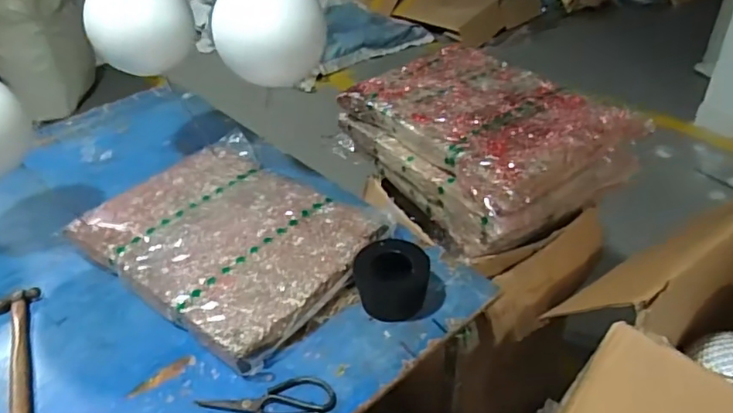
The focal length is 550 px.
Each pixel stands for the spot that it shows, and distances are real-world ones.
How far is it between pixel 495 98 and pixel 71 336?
0.913 metres

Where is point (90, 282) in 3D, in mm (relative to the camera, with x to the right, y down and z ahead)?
(-497, 137, 998)

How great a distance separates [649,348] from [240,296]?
0.607 m

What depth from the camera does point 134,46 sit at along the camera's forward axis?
1.132 m

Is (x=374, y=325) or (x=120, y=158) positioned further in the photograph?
(x=120, y=158)

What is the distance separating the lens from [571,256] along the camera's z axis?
1.124 meters

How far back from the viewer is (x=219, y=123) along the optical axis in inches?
57.80

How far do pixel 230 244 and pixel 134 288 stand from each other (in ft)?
0.589

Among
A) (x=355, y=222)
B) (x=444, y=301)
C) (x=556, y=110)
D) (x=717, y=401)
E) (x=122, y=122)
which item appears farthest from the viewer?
(x=122, y=122)

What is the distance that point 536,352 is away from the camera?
1397 mm

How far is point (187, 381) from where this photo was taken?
31.69 inches

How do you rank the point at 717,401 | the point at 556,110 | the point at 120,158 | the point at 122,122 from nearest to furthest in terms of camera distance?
the point at 717,401, the point at 556,110, the point at 120,158, the point at 122,122

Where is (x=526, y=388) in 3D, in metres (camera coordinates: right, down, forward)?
(0.404, 0.459, 1.396)

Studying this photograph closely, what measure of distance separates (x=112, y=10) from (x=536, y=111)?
2.832ft

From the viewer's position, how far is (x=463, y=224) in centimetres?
104.0

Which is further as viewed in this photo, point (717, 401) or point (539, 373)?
point (539, 373)

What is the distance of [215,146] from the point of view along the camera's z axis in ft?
4.122

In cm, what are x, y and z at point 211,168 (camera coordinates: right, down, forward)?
(-32.9, -8.1, 117.5)

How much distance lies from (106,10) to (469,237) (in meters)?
0.828

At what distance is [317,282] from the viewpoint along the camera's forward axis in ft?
2.843

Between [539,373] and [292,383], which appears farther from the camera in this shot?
[539,373]

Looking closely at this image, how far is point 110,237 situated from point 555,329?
105.2 cm

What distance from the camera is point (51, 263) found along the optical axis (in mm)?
1038
